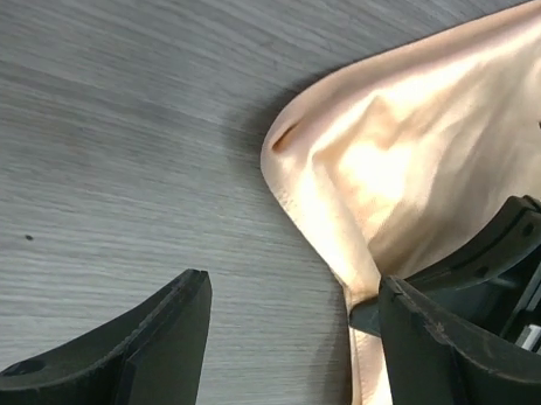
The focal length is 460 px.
Input: How far apart sideways are the gripper tips and the cloth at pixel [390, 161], and in what direction, in inches? Round it. Reply in plain English.
Output: 2 inches to the right, more or less.
Input: remaining fingertip advance to the cloth, in inches? Round it. Reply in plain English.
Output: About 5 inches.
